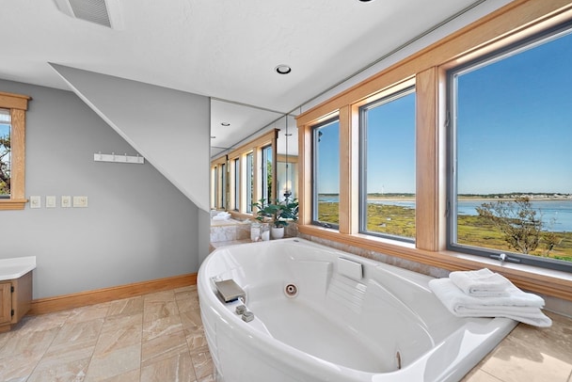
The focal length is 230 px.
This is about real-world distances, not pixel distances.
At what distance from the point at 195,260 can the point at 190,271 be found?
149mm

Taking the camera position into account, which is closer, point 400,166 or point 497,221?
point 497,221

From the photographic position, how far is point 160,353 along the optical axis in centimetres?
166

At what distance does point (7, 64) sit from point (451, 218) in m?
3.63

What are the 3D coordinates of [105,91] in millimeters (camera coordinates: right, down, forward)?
(-1644, -905, 2072)

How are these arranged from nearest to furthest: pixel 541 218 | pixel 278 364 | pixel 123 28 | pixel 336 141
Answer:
1. pixel 278 364
2. pixel 541 218
3. pixel 123 28
4. pixel 336 141

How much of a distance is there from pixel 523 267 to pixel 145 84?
3.16 meters

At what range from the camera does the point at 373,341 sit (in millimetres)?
1480

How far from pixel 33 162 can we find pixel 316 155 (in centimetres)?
290

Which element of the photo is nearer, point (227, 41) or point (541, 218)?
point (541, 218)

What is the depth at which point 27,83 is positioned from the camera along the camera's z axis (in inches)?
87.0

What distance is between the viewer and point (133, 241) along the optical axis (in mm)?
2647

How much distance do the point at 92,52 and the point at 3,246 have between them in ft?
6.60

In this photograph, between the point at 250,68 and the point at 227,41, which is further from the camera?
the point at 250,68

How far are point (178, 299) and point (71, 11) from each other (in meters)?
2.55

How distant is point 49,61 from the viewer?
185 cm

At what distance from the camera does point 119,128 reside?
7.00 feet

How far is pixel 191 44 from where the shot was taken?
1.63 meters

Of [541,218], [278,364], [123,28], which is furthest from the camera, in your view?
[123,28]

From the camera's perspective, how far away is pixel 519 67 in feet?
4.13

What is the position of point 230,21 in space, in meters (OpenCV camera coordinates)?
(-0.34, -1.04, 1.41)

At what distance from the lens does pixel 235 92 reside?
244 cm

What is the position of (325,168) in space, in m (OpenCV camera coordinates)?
(0.45, -0.25, 2.64)
